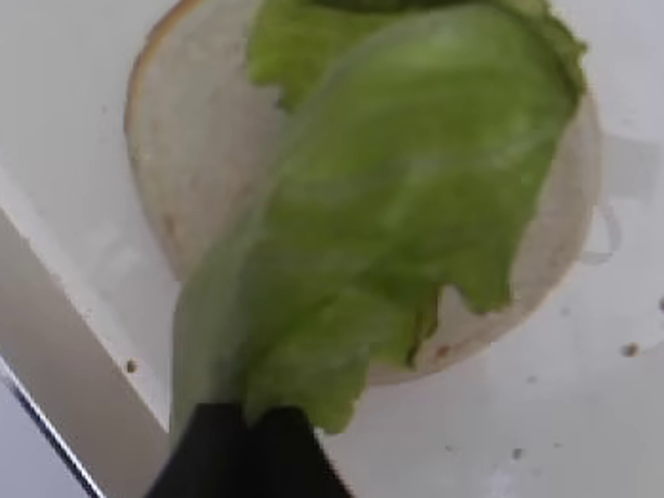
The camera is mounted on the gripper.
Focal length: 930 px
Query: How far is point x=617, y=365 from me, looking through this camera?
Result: 205 millimetres from the camera.
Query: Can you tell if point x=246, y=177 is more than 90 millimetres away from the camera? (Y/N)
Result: Y
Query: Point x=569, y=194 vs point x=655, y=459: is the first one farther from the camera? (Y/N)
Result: N
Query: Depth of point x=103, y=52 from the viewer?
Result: Looks like 198 millimetres.
